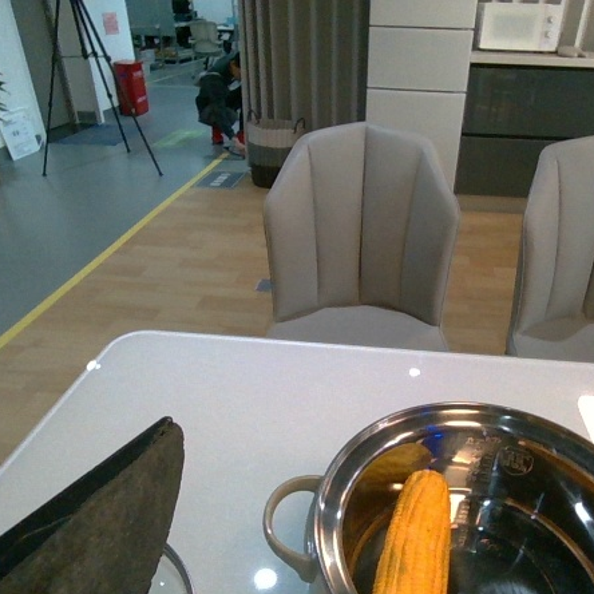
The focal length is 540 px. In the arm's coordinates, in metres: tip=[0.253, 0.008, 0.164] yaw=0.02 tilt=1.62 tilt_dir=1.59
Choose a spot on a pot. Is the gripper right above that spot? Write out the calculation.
Pot: pixel (325, 509)
Spot straight below the gripper: below the picture
Offset right in the picture ≈ -0.019 m
Offset up in the picture ≈ 0.189 m
Picture right, in the arm's axes = (cos(yaw), sin(yaw)) = (cos(0.02), sin(0.02)) = (1.000, 0.020)
Picture up, in the arm's axes = (-sin(yaw), cos(yaw)) = (-0.020, 1.000)
Move = offset right × picture right + offset up × picture up = -0.019 × (1.000, 0.020) + 0.189 × (-0.020, 1.000) = (-0.023, 0.189) m
Target = tip + move = (0.253, 0.008) + (-0.023, 0.189) = (0.230, 0.197) m
Length of the move = √((-0.023)² + 0.189²) = 0.190 m
Lined up (within 0.02 m)? 0.190 ≥ 0.02, so no
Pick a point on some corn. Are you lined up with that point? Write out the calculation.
Corn: pixel (412, 561)
Spot straight below the gripper: below the picture
Offset right in the picture ≈ 0.040 m
Offset up in the picture ≈ 0.163 m
Picture right, in the arm's axes = (cos(yaw), sin(yaw)) = (cos(0.02), sin(0.02)) = (1.000, 0.020)
Picture up, in the arm's axes = (-sin(yaw), cos(yaw)) = (-0.020, 1.000)
Move = offset right × picture right + offset up × picture up = 0.040 × (1.000, 0.020) + 0.163 × (-0.020, 1.000) = (0.037, 0.164) m
Target = tip + move = (0.253, 0.008) + (0.037, 0.164) = (0.290, 0.172) m
Length of the move = √(0.037² + 0.164²) = 0.168 m
Lined up (within 0.02 m)? 0.168 ≥ 0.02, so no
